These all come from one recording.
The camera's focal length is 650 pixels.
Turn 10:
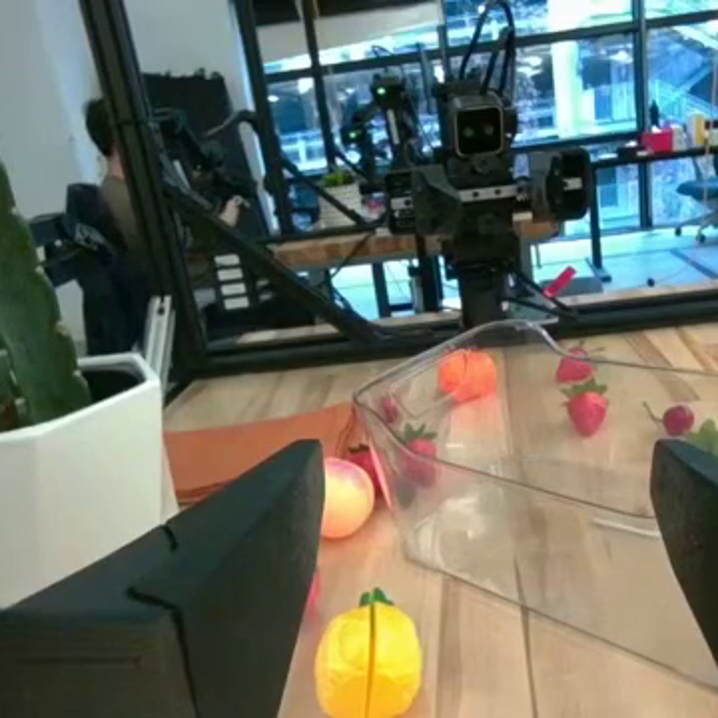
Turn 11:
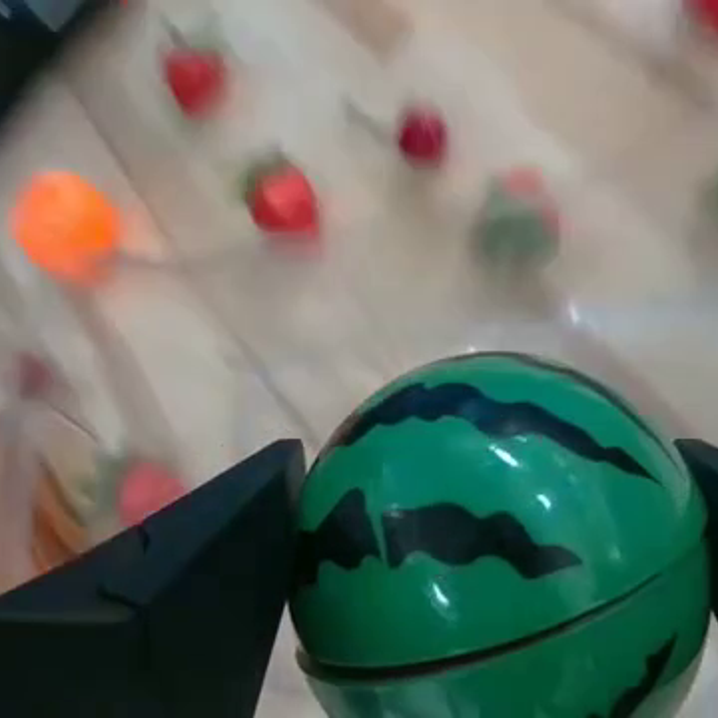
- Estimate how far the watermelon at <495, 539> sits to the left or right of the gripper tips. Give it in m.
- 0.005 metres left.
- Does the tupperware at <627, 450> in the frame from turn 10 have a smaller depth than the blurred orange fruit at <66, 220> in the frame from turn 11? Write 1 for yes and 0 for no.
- 0
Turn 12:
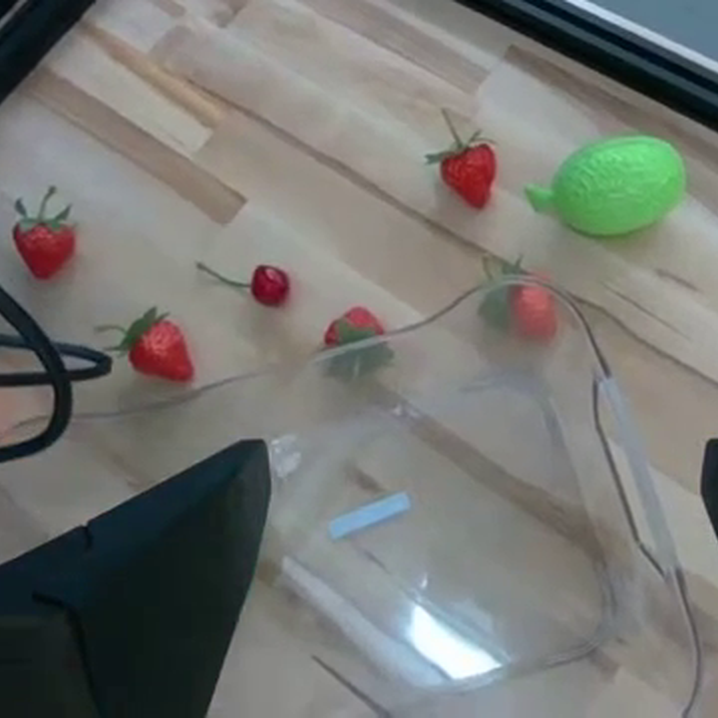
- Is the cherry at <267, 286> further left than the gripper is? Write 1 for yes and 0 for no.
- 1
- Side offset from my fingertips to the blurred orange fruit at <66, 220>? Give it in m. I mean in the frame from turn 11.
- 0.209 metres left.
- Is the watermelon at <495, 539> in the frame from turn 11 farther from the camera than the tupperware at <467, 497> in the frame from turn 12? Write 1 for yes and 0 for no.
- 0
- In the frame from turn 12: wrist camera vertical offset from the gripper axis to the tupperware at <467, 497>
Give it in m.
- 0.129 metres down.
